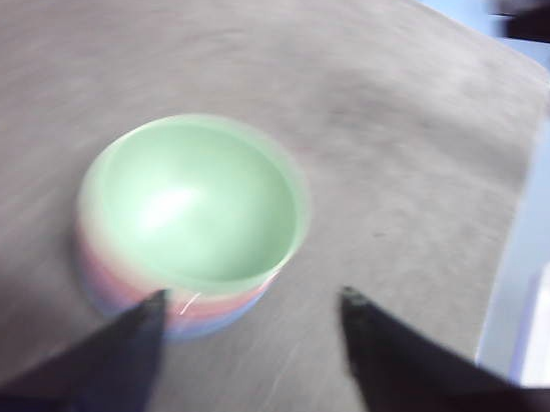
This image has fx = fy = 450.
- In which direction and by how much should the end effector translate sideways to align with the green bowl @ (195, 204)? I need it in m. Roughly is fine. Answer in JSON. Positive means right.
- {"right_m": -0.04}
- What is the depth value of the green bowl @ (195, 204)? I need it in m. Roughly is fine. Answer in JSON.
- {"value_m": 0.33}
